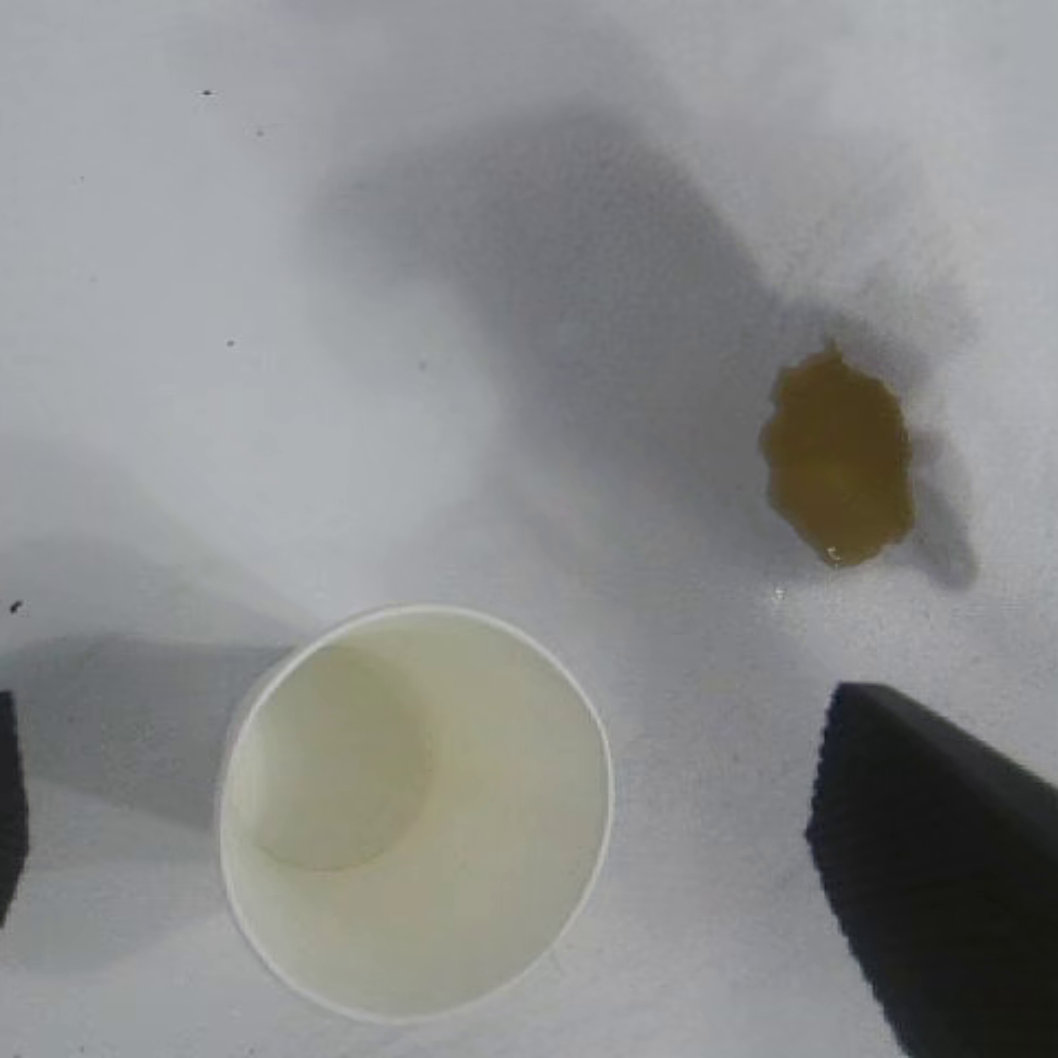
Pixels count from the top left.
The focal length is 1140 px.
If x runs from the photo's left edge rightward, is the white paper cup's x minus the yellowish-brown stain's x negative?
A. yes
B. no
A.

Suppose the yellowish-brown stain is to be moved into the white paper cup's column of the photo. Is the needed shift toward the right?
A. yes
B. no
B.

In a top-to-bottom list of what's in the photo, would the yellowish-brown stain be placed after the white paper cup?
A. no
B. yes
A.

